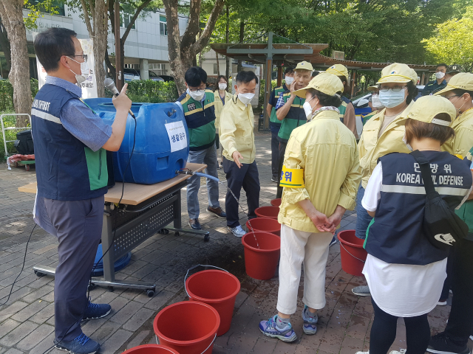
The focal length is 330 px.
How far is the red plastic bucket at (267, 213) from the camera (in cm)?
408.4
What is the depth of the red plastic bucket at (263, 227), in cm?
373.6
